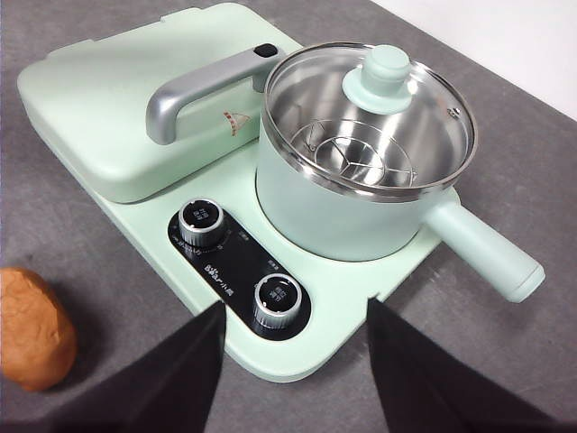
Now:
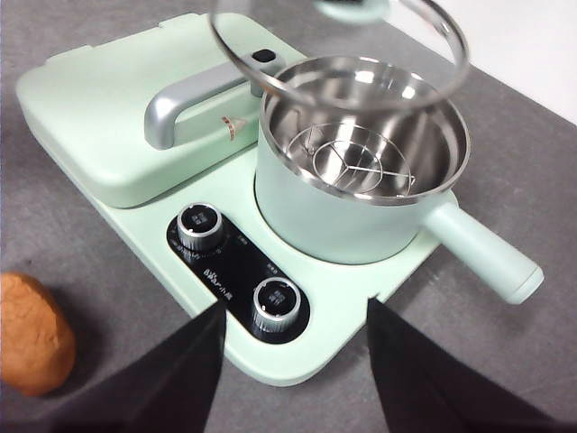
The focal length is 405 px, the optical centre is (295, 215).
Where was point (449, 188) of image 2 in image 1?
[451, 185]
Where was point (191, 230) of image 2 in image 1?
[192, 226]
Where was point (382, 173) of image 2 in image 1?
[384, 170]
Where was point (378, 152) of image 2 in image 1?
[379, 148]
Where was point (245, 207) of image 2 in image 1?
[246, 203]
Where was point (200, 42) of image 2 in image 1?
[202, 37]
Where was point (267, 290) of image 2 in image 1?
[268, 286]
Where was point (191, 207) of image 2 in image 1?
[193, 202]
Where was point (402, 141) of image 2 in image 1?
[404, 137]
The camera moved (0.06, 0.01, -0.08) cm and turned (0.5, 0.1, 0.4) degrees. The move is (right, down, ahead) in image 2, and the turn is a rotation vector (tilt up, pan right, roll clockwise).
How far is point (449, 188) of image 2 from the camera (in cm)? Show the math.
In image 1: (451, 185)
Lens distortion: small
Corrected for the turn = (451, 185) rotated by (-0.5, -0.1, -0.4) degrees = (450, 187)
Disparity in x = 450 − 449 = 1 px, too small to triangulate
Estimated depth ≈ 27.9 cm
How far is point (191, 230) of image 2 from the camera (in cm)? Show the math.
In image 1: (192, 226)
Lens distortion: small
Corrected for the turn = (192, 226) rotated by (-0.5, -0.1, -0.4) degrees = (191, 230)
Disparity in x = 191 − 191 = 0 px, too small to triangulate
Estimated depth ≈ 29.9 cm
